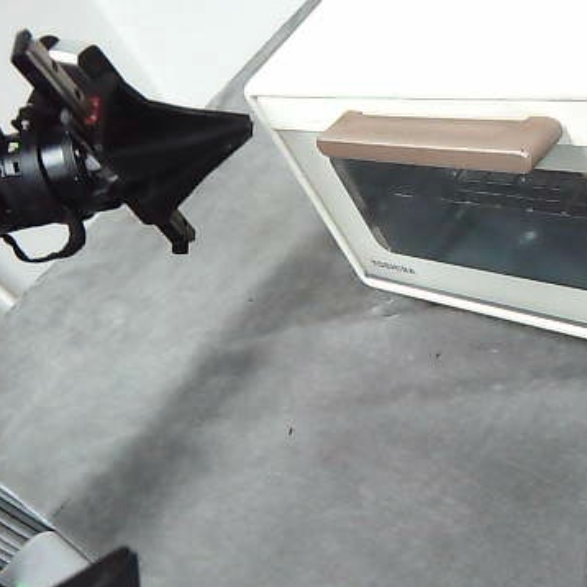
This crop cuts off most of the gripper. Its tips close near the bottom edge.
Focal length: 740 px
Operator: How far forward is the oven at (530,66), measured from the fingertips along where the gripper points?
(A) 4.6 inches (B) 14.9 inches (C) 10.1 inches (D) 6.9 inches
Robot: C
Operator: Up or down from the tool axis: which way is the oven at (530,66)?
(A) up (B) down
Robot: A
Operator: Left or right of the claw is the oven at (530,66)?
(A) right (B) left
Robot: A
